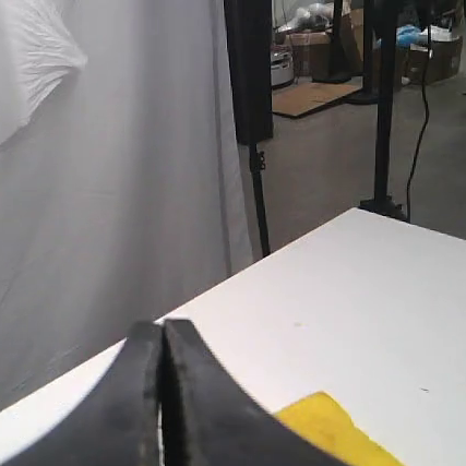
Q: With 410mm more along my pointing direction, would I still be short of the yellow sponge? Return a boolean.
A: False
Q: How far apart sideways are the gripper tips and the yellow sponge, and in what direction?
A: Right 155mm.
